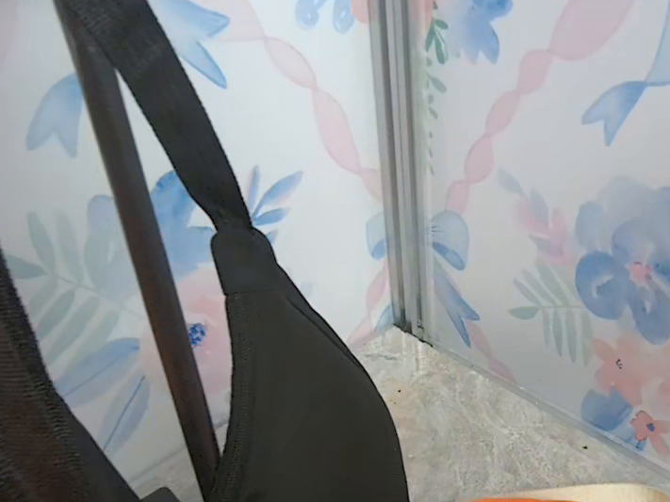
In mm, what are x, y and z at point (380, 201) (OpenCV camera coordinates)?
(54, -47, 720)

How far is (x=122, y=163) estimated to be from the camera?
290 mm

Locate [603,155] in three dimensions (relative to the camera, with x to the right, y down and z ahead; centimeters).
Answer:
(22.6, -7.4, 52.2)

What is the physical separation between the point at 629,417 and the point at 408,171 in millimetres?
334

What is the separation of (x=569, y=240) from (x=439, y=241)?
0.582 ft

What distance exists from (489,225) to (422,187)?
0.301ft

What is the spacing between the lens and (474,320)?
0.720 meters

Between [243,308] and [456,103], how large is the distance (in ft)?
1.194

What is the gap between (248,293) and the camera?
360 millimetres

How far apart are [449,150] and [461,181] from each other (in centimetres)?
3.1

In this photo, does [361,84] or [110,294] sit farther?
[361,84]

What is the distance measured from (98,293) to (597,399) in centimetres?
47.2

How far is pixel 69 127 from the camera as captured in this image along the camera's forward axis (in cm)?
51.2

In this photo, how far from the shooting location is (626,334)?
0.556m

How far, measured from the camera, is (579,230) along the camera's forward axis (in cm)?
56.6

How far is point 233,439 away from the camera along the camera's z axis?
0.351 meters

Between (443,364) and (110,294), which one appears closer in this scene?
(110,294)

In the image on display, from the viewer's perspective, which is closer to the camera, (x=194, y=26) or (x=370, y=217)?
(x=194, y=26)

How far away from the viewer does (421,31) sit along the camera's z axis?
0.643 meters

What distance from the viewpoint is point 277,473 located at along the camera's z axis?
14.64 inches

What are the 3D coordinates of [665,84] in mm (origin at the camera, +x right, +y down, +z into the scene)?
(246, -115, 463)

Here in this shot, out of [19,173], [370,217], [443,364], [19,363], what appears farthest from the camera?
[370,217]

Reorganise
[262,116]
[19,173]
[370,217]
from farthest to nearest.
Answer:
[370,217] > [262,116] > [19,173]
